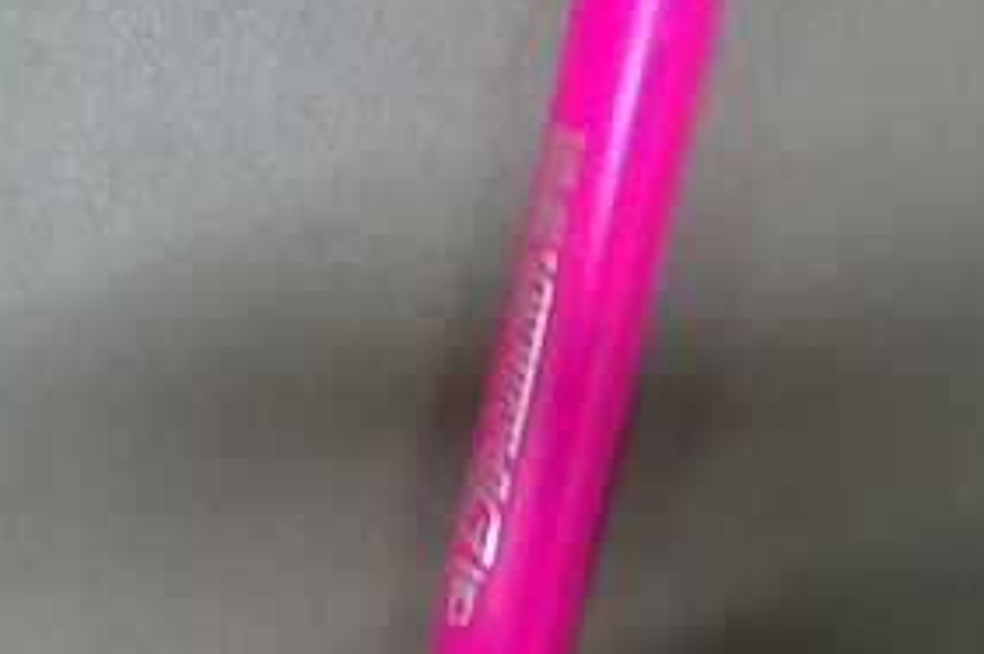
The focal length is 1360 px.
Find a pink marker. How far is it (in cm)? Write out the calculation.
Location: (639, 29)
Endpoints: (467, 484), (596, 513)
Span in pixels = sqrt((596 - 467)^2 + (513 - 484)^2) = 132 px
Physical span: about 1.4 cm
Distance = focal length * physical span / span in pixels = 1360 * 1.4 / 132 = 14.4 cm
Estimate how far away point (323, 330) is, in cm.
15.2
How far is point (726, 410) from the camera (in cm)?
15.4
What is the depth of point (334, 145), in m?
0.15
